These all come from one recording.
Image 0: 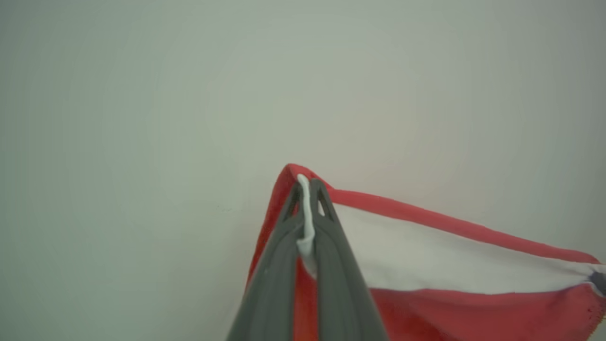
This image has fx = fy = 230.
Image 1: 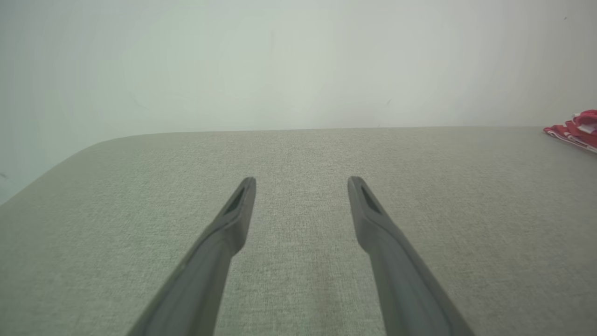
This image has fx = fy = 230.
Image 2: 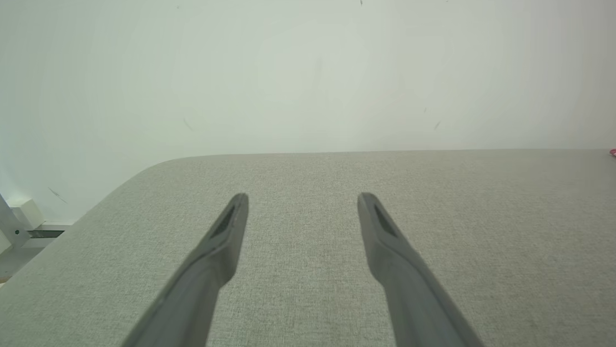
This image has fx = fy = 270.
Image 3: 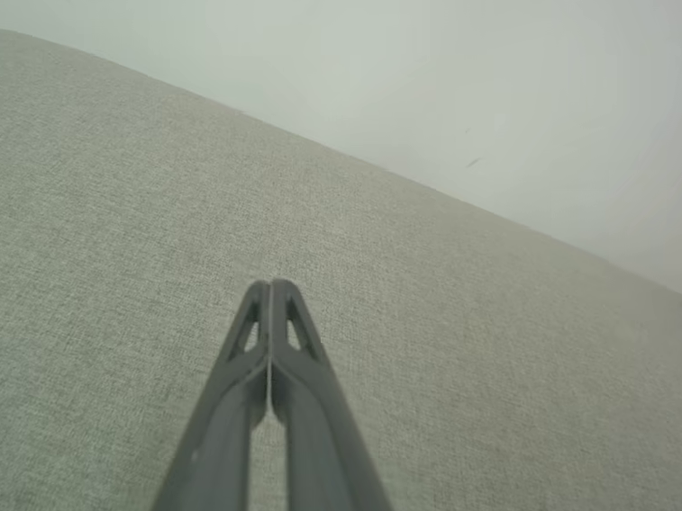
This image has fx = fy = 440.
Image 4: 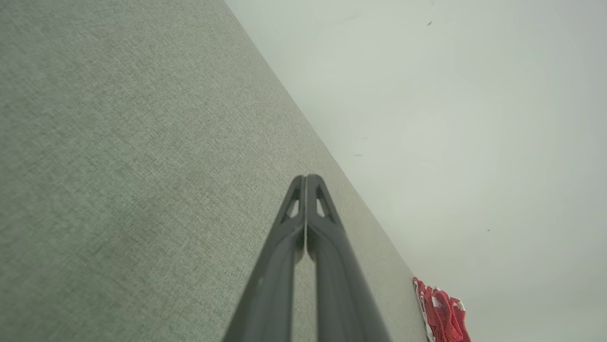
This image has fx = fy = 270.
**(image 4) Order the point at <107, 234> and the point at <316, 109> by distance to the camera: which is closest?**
The point at <107, 234>.

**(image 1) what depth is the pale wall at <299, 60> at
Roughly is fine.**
19 inches.

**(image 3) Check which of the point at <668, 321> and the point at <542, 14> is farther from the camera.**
The point at <542, 14>.

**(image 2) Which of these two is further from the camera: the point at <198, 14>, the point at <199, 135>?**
The point at <199, 135>.

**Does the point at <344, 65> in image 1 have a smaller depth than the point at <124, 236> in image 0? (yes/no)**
No.

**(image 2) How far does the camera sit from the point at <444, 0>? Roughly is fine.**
21 inches.

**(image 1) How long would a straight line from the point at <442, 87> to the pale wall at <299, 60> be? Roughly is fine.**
14 inches.

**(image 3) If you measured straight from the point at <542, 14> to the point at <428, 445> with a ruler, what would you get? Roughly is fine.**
22 inches.

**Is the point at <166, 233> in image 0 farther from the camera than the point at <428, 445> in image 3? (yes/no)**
Yes.

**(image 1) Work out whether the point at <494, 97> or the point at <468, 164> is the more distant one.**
The point at <494, 97>.

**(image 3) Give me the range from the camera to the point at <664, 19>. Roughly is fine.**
23 inches.

